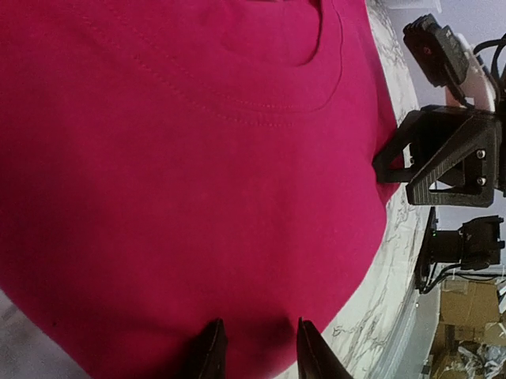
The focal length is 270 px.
What's the image-vertical offset of the T-shirt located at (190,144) from the gripper's line in the wrist camera, in cm? Return JSON. Count up as positive.

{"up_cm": 6.8}

How far apart sideways are the gripper tips and the T-shirt, and in what direction, in cm? Return JSON. Positive means right.

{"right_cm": -2.1}

how far ahead of the gripper tips is the T-shirt along its axis
(Unit: cm) Return JSON.

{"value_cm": 1.5}

